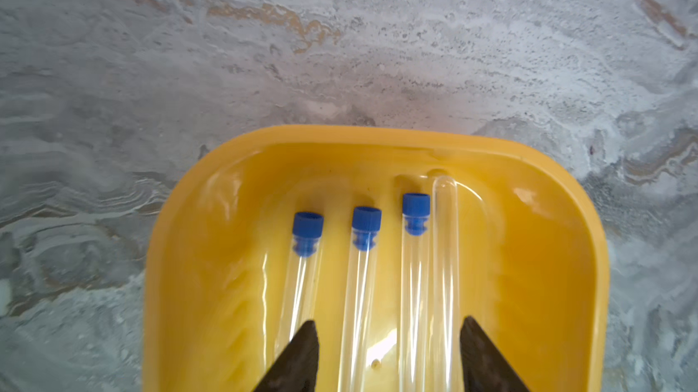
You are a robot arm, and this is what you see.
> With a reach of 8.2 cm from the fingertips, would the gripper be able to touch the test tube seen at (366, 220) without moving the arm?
Yes.
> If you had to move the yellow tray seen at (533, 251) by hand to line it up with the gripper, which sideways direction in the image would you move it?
Left.
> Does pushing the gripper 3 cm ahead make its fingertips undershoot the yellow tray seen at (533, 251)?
Yes.
